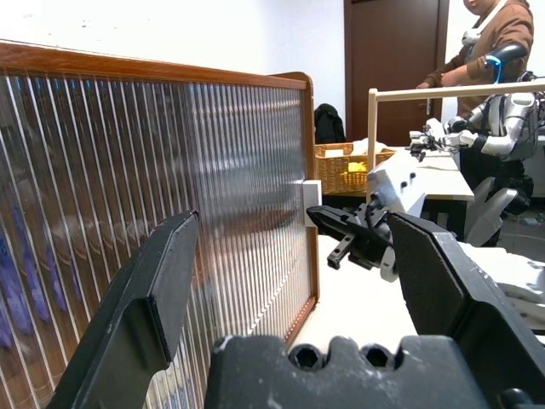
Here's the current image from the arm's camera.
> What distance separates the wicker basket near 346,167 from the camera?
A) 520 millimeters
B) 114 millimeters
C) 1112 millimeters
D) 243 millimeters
C
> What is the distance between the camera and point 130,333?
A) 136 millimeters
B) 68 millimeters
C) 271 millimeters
B
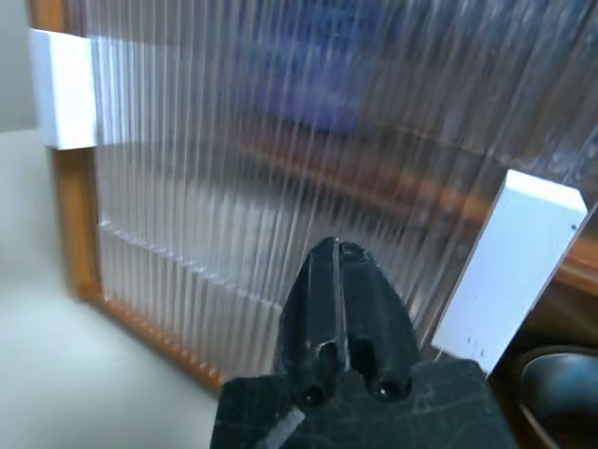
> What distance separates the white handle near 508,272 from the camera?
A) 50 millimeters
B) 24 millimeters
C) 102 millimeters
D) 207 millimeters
C
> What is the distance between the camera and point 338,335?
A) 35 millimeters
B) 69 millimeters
B
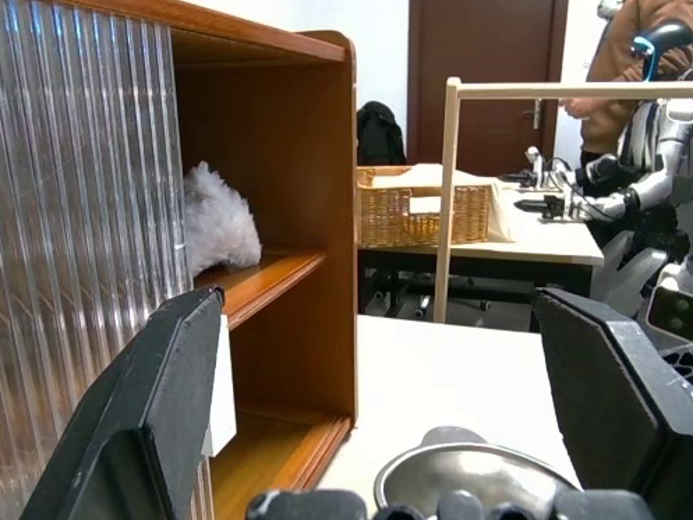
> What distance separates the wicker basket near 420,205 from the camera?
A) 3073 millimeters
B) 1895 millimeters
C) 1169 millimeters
C
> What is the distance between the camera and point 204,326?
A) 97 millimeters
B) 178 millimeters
A
